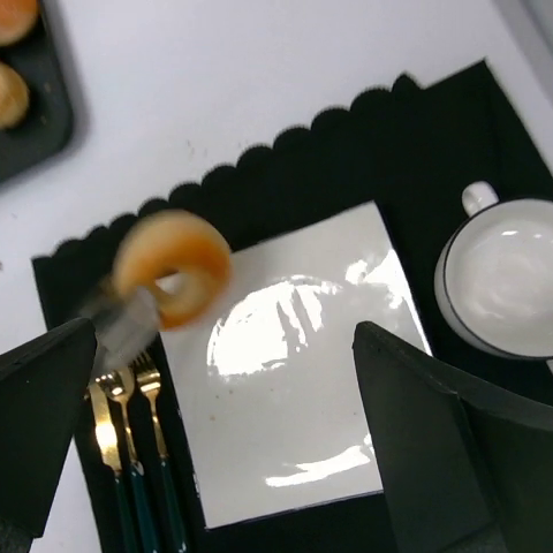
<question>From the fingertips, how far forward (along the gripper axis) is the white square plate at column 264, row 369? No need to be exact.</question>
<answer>~101 millimetres</answer>
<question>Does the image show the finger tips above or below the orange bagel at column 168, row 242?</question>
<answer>Below</answer>
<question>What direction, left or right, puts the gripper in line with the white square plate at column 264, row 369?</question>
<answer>Right</answer>
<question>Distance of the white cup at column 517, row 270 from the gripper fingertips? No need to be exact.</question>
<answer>~270 millimetres</answer>
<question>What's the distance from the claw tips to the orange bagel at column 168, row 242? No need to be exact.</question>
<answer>~174 millimetres</answer>
